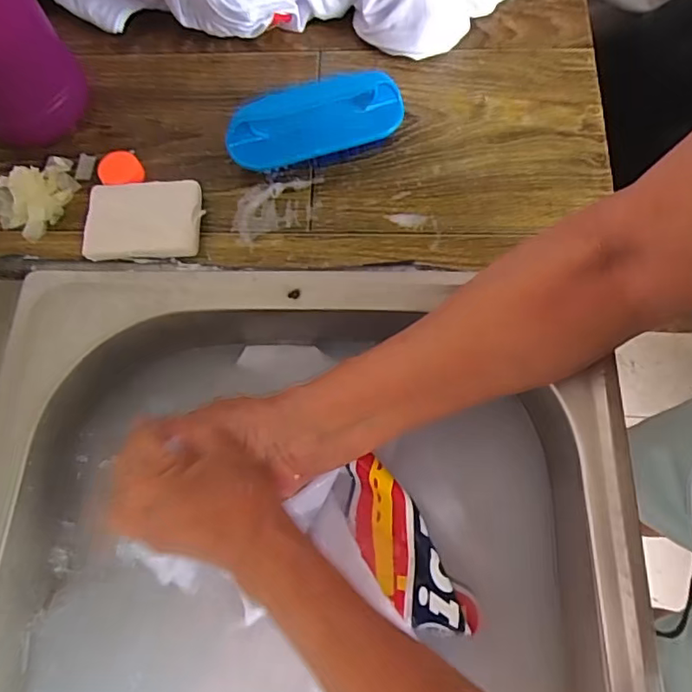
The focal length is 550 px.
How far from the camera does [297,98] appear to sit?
372 millimetres

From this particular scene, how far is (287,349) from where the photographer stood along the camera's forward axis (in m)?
0.43

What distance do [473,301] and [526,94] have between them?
0.22 m

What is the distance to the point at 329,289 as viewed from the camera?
378 millimetres

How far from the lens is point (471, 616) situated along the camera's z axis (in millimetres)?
349

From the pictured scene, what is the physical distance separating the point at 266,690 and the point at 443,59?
0.48 meters

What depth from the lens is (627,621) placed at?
11.74 inches

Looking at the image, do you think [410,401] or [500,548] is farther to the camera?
[500,548]

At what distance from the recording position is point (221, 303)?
0.38m

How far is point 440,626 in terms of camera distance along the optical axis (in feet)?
1.13

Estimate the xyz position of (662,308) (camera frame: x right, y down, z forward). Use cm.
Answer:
(17.5, -2.1, 30.2)

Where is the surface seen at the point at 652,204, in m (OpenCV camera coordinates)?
(0.145, -0.067, 0.258)

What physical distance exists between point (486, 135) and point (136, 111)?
28.0 centimetres

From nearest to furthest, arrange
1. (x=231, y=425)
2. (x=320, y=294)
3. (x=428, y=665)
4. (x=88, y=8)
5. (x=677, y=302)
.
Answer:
(x=428, y=665), (x=677, y=302), (x=231, y=425), (x=320, y=294), (x=88, y=8)

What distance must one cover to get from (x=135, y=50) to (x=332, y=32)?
0.17m

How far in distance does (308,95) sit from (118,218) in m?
0.16

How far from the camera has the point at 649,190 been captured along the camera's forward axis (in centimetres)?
26.2

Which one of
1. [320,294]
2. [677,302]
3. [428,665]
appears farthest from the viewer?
[320,294]

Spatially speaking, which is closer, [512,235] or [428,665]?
[428,665]

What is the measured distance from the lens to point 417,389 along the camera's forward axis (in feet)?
1.08

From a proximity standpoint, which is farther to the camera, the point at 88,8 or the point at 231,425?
the point at 88,8

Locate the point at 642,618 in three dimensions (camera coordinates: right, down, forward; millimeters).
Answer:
(161, 148, 297)

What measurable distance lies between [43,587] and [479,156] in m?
0.43
